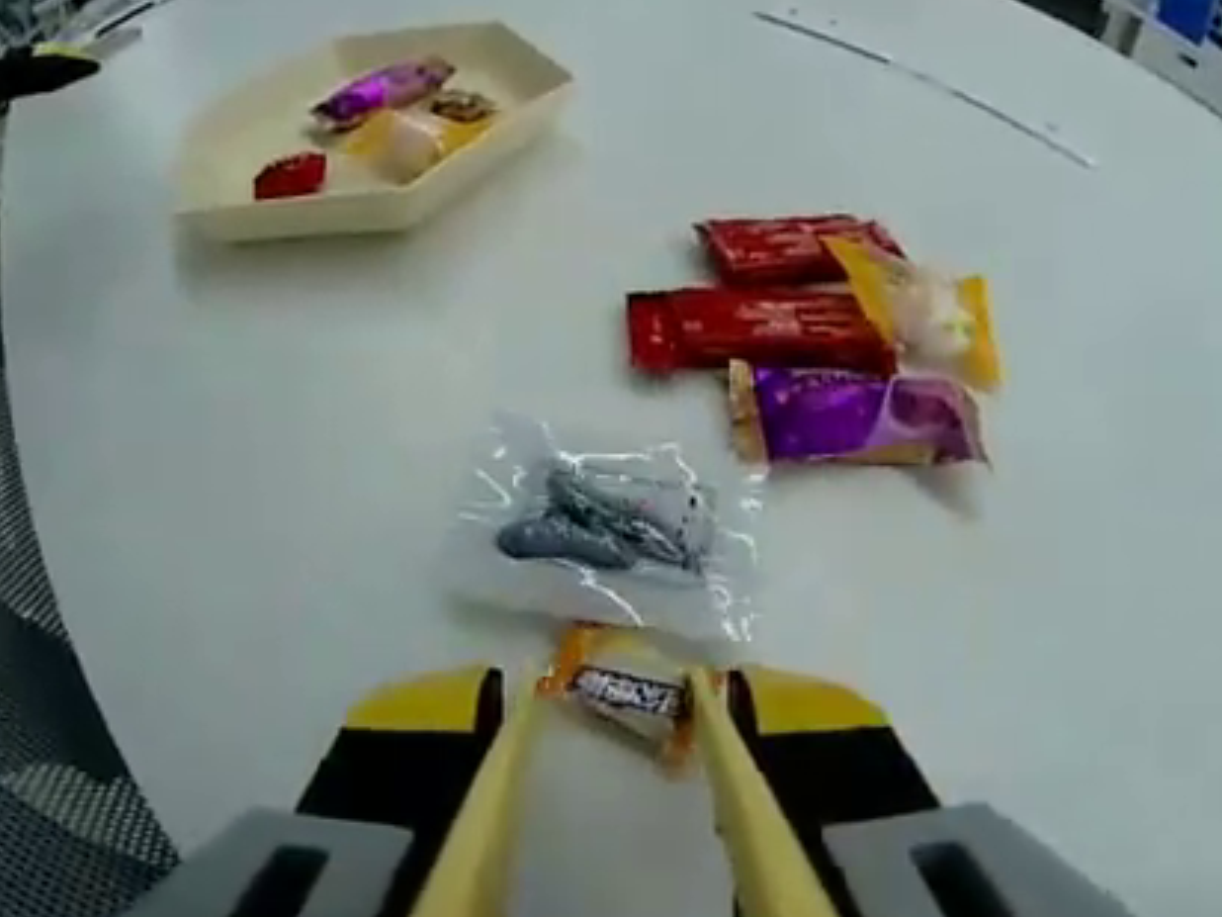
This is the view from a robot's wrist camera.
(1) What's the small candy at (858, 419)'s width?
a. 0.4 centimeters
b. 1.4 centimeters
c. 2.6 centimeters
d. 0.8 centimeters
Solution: c
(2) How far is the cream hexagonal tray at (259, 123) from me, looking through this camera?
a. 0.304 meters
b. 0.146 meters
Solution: a
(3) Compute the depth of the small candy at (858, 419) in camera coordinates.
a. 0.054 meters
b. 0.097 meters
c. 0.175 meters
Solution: c
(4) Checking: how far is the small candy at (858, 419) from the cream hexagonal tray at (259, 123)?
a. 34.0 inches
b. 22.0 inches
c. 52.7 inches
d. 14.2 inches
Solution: d
